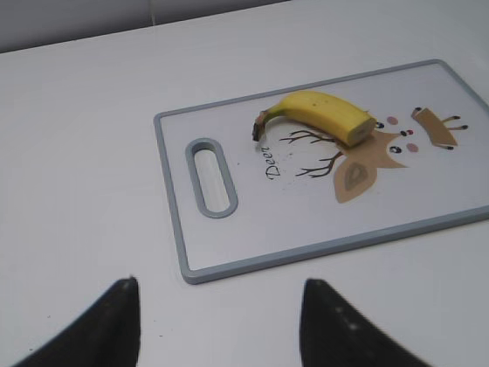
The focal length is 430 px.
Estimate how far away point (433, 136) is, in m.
0.45
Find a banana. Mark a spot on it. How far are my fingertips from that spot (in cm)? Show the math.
Where the fingertips would meet: pixel (219, 310), depth ≈ 12.0 cm
Banana: pixel (330, 114), depth ≈ 44.7 cm
Ahead = object depth - fingertip depth = 44.7 - 12.0 = 32.7 cm
Right of the fingertips ≈ 12.1 cm
Down from the fingertips ≈ -11.6 cm
Total distance = √(ahead² + right² + down²) = √(32.7² + 12.1² + (-11.6)²) = 36.7 cm
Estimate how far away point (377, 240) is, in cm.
38.3
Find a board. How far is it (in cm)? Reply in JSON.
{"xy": [420, 183], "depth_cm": 41.6}
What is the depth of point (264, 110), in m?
0.47
